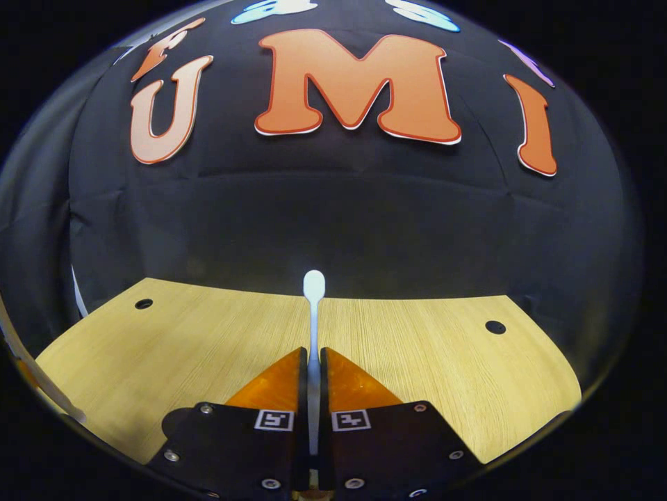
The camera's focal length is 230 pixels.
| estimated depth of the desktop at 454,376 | 26cm |
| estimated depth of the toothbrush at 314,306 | 16cm |
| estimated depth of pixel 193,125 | 31cm |
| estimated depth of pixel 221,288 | 52cm |
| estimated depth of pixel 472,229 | 40cm |
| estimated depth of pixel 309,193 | 39cm |
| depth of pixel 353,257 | 45cm |
